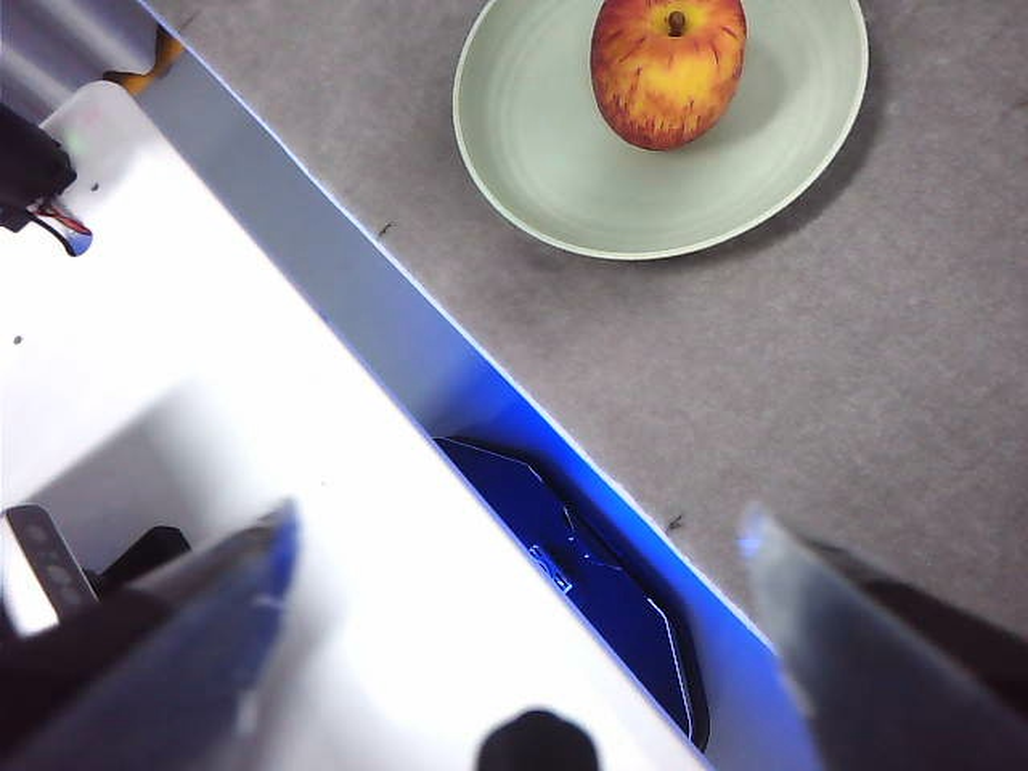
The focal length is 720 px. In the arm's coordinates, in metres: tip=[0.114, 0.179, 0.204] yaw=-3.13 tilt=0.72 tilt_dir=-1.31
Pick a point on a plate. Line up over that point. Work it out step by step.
Plate: at (598, 196)
Going straight down, the gripper lands at: (615, 581)
Error right in the image ~ -0.003 m
Error up in the image ~ 0.190 m
Image right, in the arm's axes = (cos(yaw), sin(yaw)) = (cos(-3.13), sin(-3.13)) = (-1.000, -0.012)
Image up, in the arm's axes = (-sin(yaw), cos(yaw)) = (0.012, -1.000)
Move = error right * image right + error up * image up = -0.003 * (-1.000, -0.012) + 0.190 * (0.012, -1.000) = (0.005, -0.190) m
Goal = tip + move = (0.114, 0.179) + (0.005, -0.190) = (0.119, -0.011) m
Distance to move = sqrt(0.005**2 + (-0.190)**2) = 0.190 m
Lined up already (within 0.02 m)? 0.190 >= 0.02, so no
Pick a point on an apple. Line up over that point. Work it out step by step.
Apple: at (665, 60)
Going straight down, the gripper lands at: (615, 581)
Error right in the image ~ 0.033 m
Error up in the image ~ 0.209 m
Image right, in the arm's axes = (cos(yaw), sin(yaw)) = (cos(-3.13), sin(-3.13)) = (-1.000, -0.012)
Image up, in the arm's axes = (-sin(yaw), cos(yaw)) = (0.012, -1.000)
Move = error right * image right + error up * image up = 0.033 * (-1.000, -0.012) + 0.209 * (0.012, -1.000) = (-0.030, -0.209) m
Goal = tip + move = (0.114, 0.179) + (-0.030, -0.209) = (0.084, -0.030) m
Distance to move = sqrt((-0.030)**2 + (-0.209)**2) = 0.211 m
Lined up already (within 0.02 m)? 0.211 >= 0.02, so no
